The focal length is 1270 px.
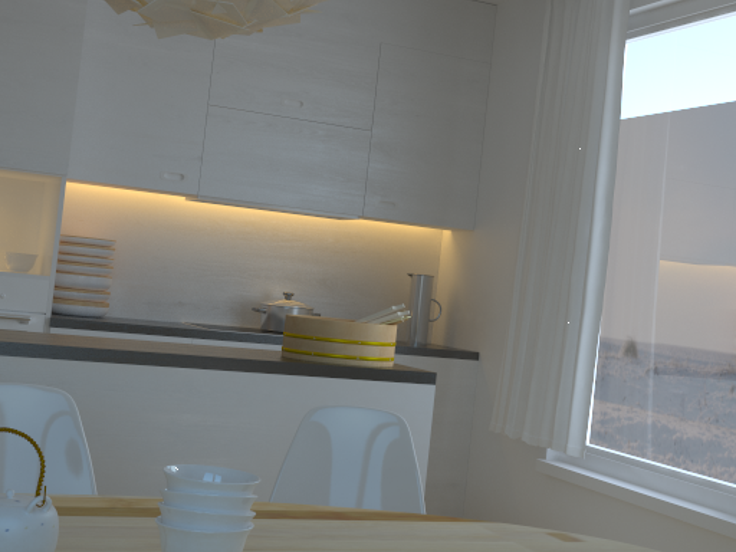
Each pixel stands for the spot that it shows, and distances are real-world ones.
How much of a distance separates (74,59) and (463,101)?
191 centimetres

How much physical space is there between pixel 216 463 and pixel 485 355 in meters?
2.46

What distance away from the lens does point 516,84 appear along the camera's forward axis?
20.0 ft

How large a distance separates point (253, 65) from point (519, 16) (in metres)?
1.31

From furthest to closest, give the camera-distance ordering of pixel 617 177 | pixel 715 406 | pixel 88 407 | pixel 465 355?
1. pixel 465 355
2. pixel 617 177
3. pixel 715 406
4. pixel 88 407

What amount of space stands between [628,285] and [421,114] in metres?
1.61

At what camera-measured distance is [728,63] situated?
15.3 feet

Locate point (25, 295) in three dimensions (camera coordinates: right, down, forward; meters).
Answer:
(-1.42, 0.08, 5.46)

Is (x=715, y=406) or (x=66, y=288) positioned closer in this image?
(x=715, y=406)

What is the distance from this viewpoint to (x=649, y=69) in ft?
17.0

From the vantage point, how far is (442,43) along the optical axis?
6.30 metres

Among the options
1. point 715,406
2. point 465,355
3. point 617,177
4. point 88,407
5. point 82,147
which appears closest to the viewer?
point 88,407

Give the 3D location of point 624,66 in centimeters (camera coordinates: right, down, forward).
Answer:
(110, -90, 536)

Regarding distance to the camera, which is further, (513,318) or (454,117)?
(454,117)

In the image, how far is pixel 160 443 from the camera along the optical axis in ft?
12.6

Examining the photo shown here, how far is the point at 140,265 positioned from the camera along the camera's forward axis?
6200 millimetres

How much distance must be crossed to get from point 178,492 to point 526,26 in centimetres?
449

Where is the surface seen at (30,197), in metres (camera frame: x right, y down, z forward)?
(-1.54, -0.36, 6.01)

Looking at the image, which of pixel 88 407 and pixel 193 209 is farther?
pixel 193 209

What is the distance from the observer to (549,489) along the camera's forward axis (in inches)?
214

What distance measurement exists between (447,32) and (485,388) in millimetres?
1777

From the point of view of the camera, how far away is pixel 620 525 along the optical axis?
4888mm

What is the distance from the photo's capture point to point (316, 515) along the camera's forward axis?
8.63ft
